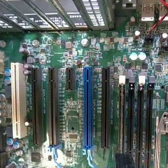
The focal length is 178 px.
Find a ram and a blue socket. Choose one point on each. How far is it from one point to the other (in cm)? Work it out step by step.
Ram: at (122, 126), depth ≈ 20.1 cm
Blue socket: at (86, 109), depth ≈ 19.9 cm
Gap in the image plane ≈ 4.4 cm
Depth gap = 20.1 − 19.9 = 0.2 cm
Straight-line distance = √(gap in the image plane² + depth gap²) = √(4.4² + 0.2²) = 4.4 cm
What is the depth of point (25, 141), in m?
0.216
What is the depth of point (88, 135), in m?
0.201
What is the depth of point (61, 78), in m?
0.206
